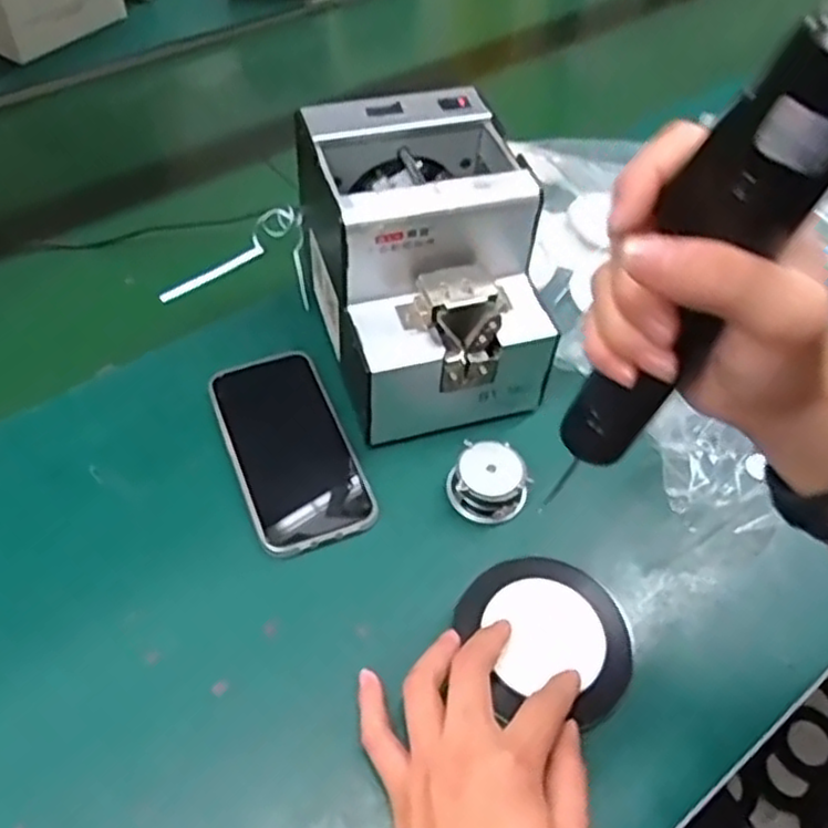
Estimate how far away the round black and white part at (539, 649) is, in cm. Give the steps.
Opposite edges: (452, 627), (628, 627)
Real size across the view ≈ 10.0 cm
Size in pixels = 628 − 452 = 176 px
Focal length ≈ 780 px
Depth = focal length × real size ÷ size in pixels = 780 × 10.0 ÷ 176 = 44.3 cm
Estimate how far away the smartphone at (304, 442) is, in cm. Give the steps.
Opposite edges: (258, 360), (326, 544)
Real size across the view ≈ 12.8 cm
Size in pixels = √((326 − 258)² + (544 − 360)²) = 196 px
Depth = focal length × real size ÷ size in pixels = 780 × 12.8 ÷ 196 = 50.9 cm
